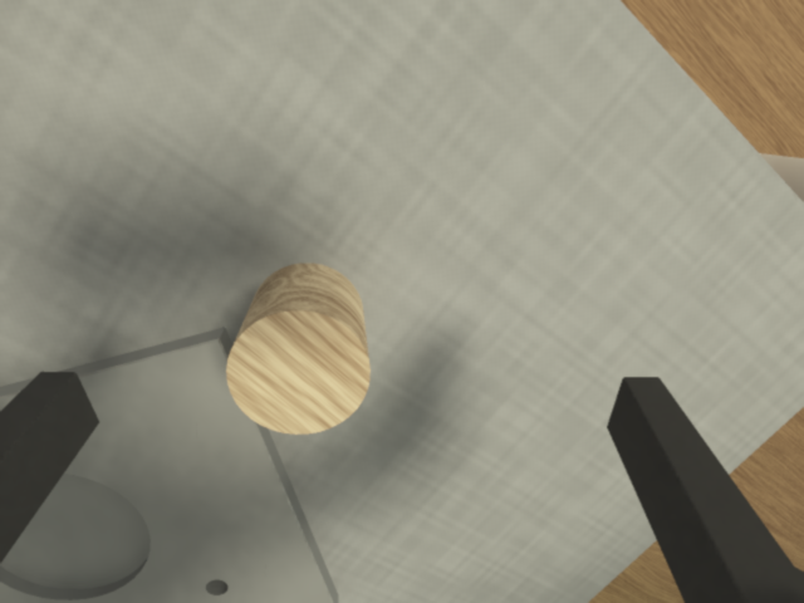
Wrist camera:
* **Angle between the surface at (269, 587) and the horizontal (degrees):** 0°
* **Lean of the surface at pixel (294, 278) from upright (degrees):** 0°
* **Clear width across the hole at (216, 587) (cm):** 0.8 cm
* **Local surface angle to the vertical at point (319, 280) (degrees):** 0°
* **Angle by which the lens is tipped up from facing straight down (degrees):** 23°
